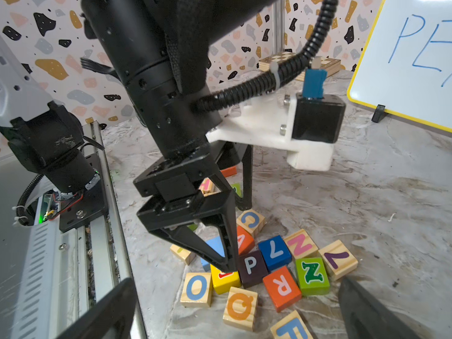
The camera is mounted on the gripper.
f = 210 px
In the approach direction, what's the distance between the fingertips and the green block at (312,278)? Answer in a sentence.
Answer: Only counting the approach direction, the green block at (312,278) is forward of the fingertip plane by 3.1 in.
Before grasping the green block at (312,278), does the gripper need to go left? (yes/no)
Answer: No
